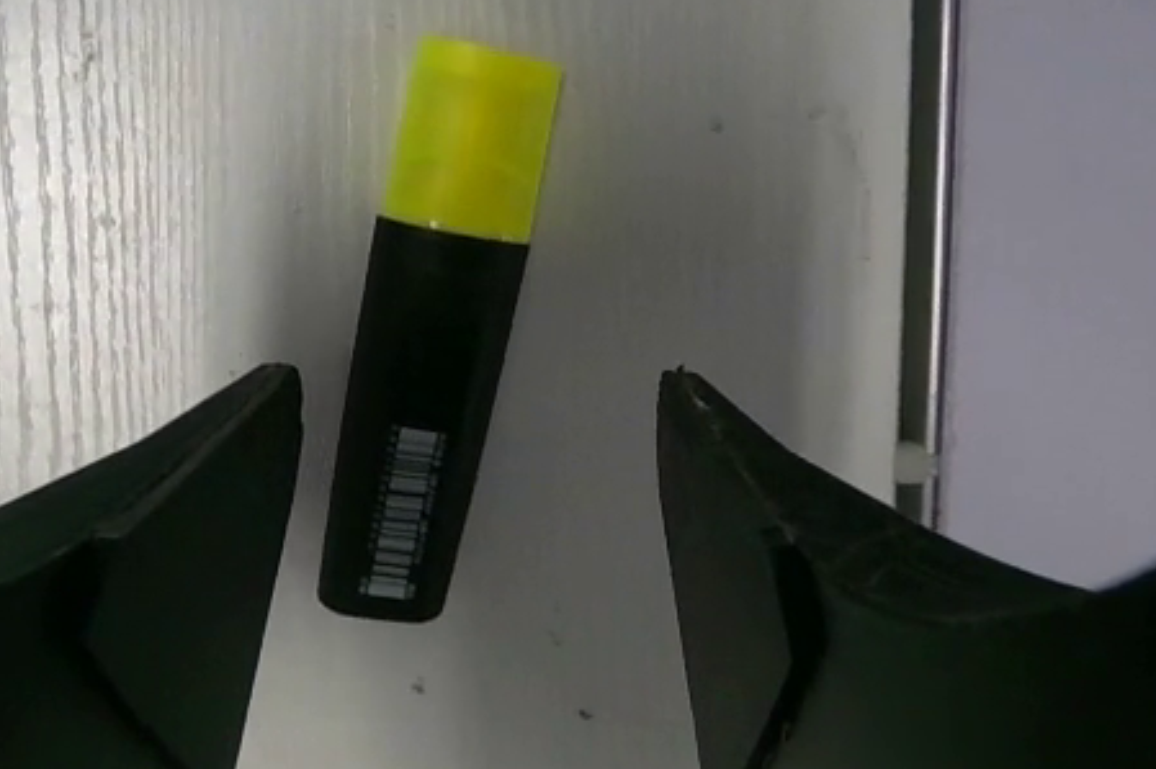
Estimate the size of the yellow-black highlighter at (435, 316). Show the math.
Actual size ≈ 10.4 cm
Edge pixels: (375, 619), (489, 49)
Apparent size = √((489 - 375)² + (619 - 49)²) = 581 px
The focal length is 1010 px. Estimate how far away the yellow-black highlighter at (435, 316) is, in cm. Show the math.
Depth = focal length × actual size / apparent size = 1010 × 10.4 / 581 = 18.1 cm
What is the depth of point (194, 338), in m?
0.18
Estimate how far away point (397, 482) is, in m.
0.18
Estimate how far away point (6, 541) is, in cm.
8.4
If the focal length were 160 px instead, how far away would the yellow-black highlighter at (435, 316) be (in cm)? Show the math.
Depth = focal length × actual size / apparent size = 160 × 10.4 / 581 = 2.9 cm
